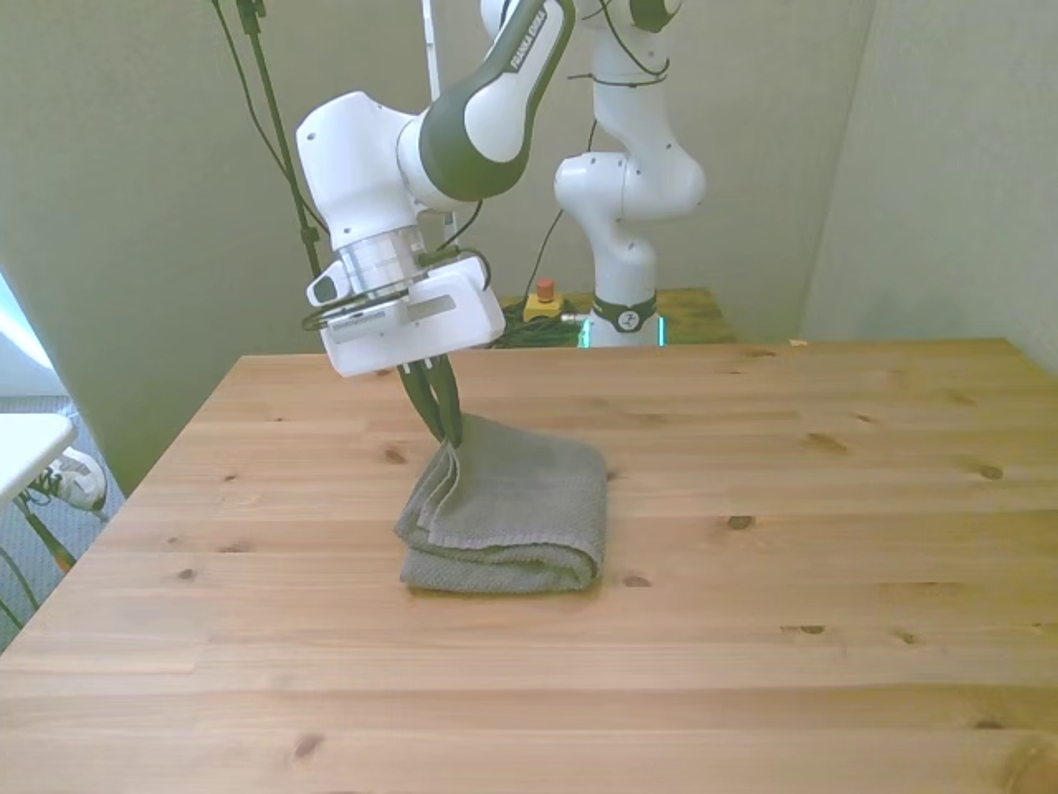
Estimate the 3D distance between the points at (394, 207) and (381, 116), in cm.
8.9
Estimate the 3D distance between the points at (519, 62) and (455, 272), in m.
0.199
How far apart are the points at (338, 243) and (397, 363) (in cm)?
13.3
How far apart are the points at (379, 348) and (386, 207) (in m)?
0.142
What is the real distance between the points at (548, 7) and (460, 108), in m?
0.166
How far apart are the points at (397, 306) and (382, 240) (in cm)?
6.9
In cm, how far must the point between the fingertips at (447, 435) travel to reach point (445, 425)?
2.1
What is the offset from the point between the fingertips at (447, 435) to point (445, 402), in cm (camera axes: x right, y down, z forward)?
0.1, -3.6, -2.1
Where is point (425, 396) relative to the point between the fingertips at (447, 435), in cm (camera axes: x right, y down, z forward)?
-2.0, -4.3, -2.0
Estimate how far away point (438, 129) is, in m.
0.559
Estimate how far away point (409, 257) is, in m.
0.619
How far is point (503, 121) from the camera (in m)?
0.570
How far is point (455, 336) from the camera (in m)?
0.630
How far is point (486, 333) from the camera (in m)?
0.617
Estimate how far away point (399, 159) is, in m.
0.629
